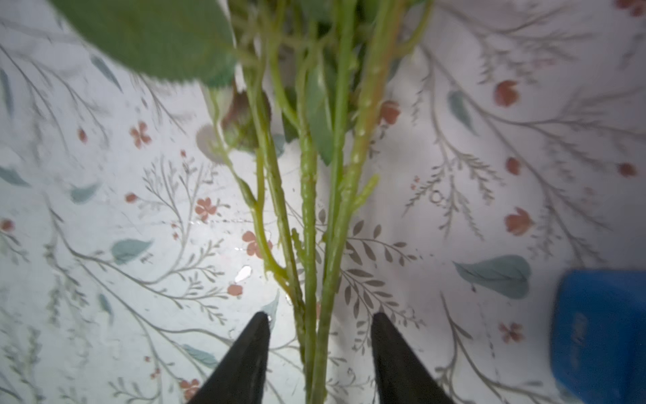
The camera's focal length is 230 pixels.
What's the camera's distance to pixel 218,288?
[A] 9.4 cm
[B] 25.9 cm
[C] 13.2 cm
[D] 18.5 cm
C

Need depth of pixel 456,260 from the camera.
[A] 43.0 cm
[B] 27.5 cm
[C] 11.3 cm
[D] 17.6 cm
C

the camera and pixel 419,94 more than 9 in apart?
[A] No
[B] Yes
A

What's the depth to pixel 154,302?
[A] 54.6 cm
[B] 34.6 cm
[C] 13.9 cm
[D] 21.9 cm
C

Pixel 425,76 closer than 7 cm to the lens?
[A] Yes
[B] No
B

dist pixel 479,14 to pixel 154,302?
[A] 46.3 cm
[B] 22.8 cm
B

